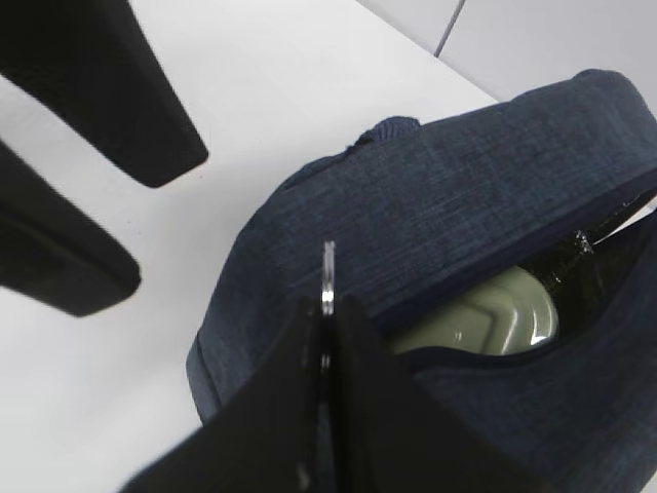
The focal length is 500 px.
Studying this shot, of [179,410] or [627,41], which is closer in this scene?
[179,410]

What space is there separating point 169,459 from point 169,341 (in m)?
0.24

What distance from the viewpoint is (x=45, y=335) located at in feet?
0.90

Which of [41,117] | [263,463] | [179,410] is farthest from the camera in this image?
[41,117]

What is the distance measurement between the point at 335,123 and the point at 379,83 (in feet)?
0.25

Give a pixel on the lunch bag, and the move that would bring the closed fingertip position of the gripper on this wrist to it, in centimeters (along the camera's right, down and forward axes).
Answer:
(494, 195), offset (5.2, -3.5, 3.9)

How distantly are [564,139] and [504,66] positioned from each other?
1.167 ft

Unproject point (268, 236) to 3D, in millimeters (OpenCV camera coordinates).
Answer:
(-19, 4, 154)

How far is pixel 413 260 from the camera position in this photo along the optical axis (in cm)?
15.0

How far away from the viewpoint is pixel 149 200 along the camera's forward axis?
0.34 meters

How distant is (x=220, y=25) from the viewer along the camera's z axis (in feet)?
1.48

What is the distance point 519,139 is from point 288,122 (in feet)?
0.84

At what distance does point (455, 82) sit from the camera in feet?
1.62

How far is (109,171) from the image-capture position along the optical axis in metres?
0.35

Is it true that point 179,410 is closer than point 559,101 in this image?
No

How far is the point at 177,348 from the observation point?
286 millimetres

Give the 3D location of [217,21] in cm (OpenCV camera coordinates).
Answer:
(-10.1, -18.0, 45.2)

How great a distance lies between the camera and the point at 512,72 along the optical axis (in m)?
0.49
